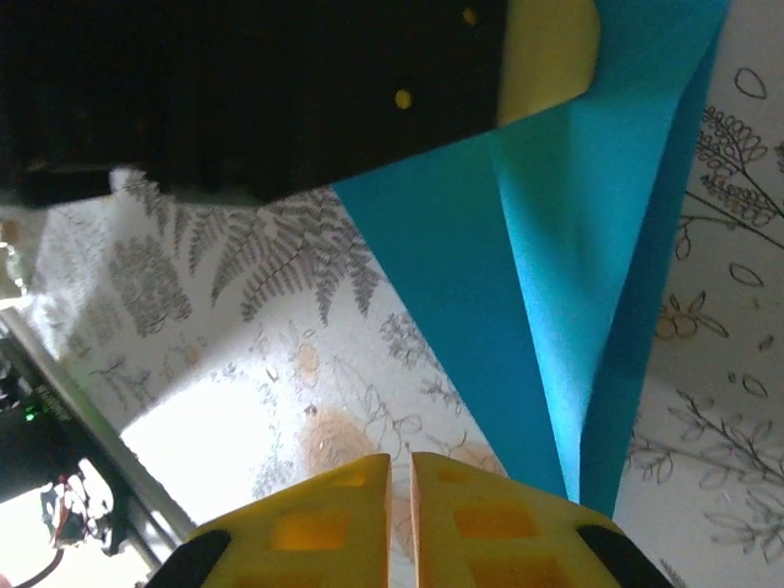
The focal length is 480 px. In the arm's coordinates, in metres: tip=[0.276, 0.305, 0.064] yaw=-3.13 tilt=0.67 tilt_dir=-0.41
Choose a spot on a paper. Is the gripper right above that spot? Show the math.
Paper: pixel (551, 245)
Where the gripper would land: (506, 392)
Error right in the image ~ 0.013 m
Error up in the image ~ 0.042 m
Image right, in the arm's axes = (cos(yaw), sin(yaw)) = (cos(-3.13), sin(-3.13)) = (-1.000, -0.012)
Image up, in the arm's axes = (-sin(yaw), cos(yaw)) = (0.012, -1.000)
Move = error right * image right + error up * image up = 0.013 * (-1.000, -0.012) + 0.042 * (0.012, -1.000) = (-0.012, -0.042) m
Goal = tip + move = (0.276, 0.305) + (-0.012, -0.042) = (0.264, 0.263) m
Length of the move = sqrt((-0.012)**2 + (-0.042)**2) = 0.044 m
Lined up (within 0.02 m)? 0.044 >= 0.02, so no
